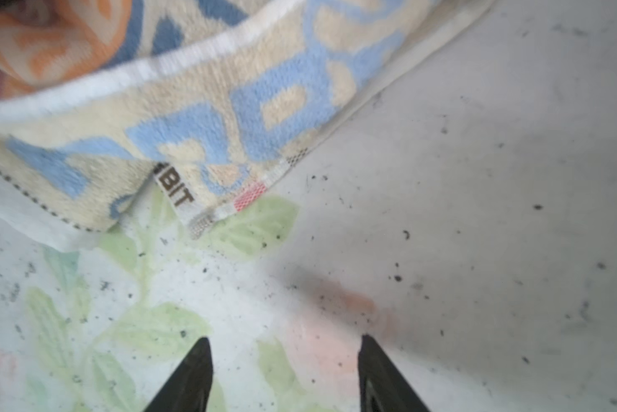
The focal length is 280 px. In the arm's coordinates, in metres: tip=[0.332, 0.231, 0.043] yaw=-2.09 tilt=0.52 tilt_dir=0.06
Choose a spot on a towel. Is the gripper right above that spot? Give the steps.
Towel: pixel (247, 41)
Going straight down, the gripper lands at: (304, 309)
Error right in the picture ≈ -0.012 m
Error up in the picture ≈ 0.095 m
Picture right, in the arm's axes = (cos(yaw), sin(yaw)) = (cos(-2.09), sin(-2.09)) = (-0.496, -0.868)
Picture up, in the arm's axes = (-sin(yaw), cos(yaw)) = (0.868, -0.496)
Move = error right · picture right + error up · picture up = -0.012 · (-0.496, -0.868) + 0.095 · (0.868, -0.496) = (0.088, -0.037) m
Target = tip + move = (0.332, 0.231) + (0.088, -0.037) = (0.420, 0.194) m
Length of the move = √(0.088² + (-0.037)²) = 0.095 m
Lined up (within 0.02 m)? 0.095 ≥ 0.02, so no
